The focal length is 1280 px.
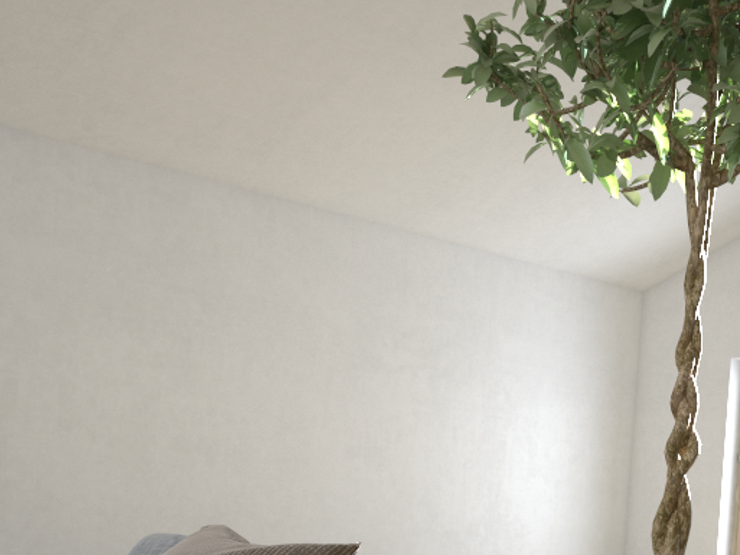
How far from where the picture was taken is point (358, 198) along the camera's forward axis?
9.10m

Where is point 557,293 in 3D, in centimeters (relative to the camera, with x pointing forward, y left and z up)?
(1055, -154, -13)

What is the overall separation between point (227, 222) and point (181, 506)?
74.5 inches

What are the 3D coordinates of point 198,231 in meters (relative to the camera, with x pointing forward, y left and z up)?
(8.53, 1.10, 0.28)

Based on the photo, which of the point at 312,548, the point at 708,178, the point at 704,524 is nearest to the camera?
the point at 312,548

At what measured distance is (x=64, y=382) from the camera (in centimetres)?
786

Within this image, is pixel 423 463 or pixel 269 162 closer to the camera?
pixel 269 162

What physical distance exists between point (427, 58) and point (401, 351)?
2.48m

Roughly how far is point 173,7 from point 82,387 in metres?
2.34

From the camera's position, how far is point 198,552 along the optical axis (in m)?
1.92

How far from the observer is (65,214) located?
314 inches

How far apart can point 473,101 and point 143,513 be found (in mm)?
3320

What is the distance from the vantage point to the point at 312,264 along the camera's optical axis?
9061 millimetres

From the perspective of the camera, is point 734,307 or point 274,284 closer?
point 274,284

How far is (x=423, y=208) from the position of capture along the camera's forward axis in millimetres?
9354

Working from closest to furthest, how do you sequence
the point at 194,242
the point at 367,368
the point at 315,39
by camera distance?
the point at 315,39 → the point at 194,242 → the point at 367,368

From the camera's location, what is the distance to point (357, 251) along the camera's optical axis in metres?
9.31

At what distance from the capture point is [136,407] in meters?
8.13

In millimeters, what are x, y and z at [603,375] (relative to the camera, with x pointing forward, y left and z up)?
(10827, -1990, -825)

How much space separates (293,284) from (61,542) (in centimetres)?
238

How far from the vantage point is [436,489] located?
9582 mm

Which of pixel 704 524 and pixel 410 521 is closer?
pixel 410 521

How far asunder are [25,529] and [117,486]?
0.64 meters
